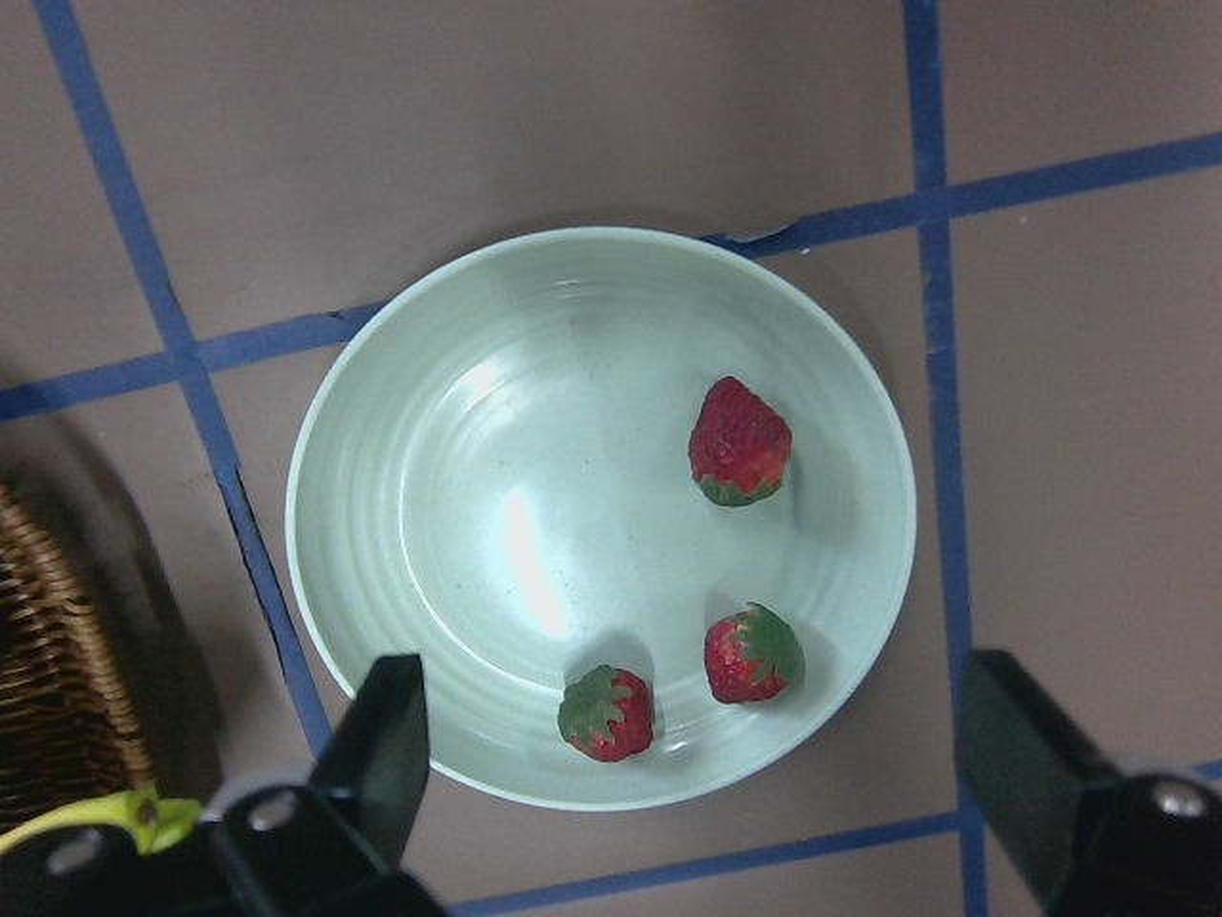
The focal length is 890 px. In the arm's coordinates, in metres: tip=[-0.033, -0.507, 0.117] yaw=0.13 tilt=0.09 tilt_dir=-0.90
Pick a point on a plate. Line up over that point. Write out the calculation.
Plate: at (499, 516)
Where the gripper would land: (651, 457)
Offset right in the picture ≈ -0.051 m
Offset up in the picture ≈ -0.019 m
Picture right, in the arm's axes = (cos(yaw), sin(yaw)) = (cos(0.13), sin(0.13)) = (0.992, 0.130)
Picture up, in the arm's axes = (-sin(yaw), cos(yaw)) = (-0.130, 0.992)
Move = offset right × picture right + offset up × picture up = -0.051 × (0.992, 0.130) + (-0.019) × (-0.130, 0.992) = (-0.048, -0.025) m
Goal = tip + move = (-0.033, -0.507) + (-0.048, -0.025) = (-0.081, -0.532) m
Distance to move = √((-0.048)² + (-0.025)²) = 0.054 m
Lined up before the move (within 0.02 m)? 0.054 ≥ 0.02, so no
